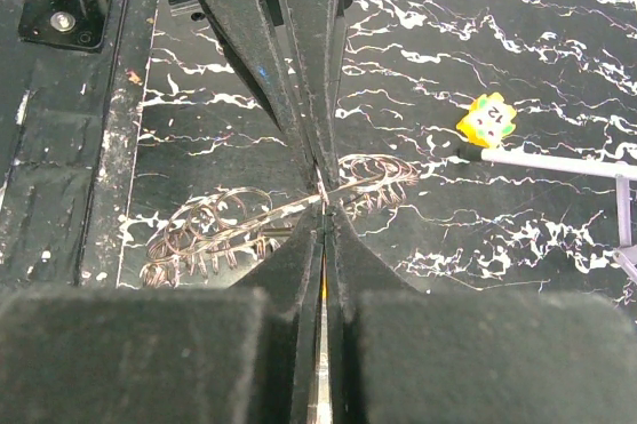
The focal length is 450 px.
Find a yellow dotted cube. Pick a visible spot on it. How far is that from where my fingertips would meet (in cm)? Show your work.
Where the fingertips would meet: at (325, 213), depth ~ 14.9 cm
Yellow dotted cube: at (487, 116), depth ~ 52.1 cm
Forward = object depth - fingertip depth = 52.1 - 14.9 = 37.2 cm
Right of the fingertips ~ 18.5 cm
Down from the fingertips ~ -6.4 cm
Straight-line distance = sqrt(forward**2 + right**2 + down**2) = sqrt(37.2**2 + 18.5**2 + (-6.4)**2) = 42.0 cm
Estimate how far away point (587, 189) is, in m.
0.559
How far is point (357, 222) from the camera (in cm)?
45.1
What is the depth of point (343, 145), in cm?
47.2
